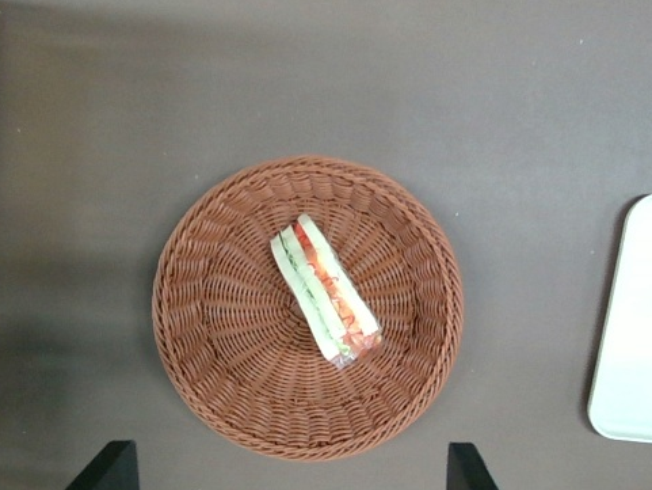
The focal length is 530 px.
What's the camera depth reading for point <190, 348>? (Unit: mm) 527
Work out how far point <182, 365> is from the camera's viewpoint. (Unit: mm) 514
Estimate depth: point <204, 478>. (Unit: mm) 569
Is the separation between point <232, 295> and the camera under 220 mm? No.
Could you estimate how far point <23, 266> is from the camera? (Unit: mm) 553
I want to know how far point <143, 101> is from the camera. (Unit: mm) 540
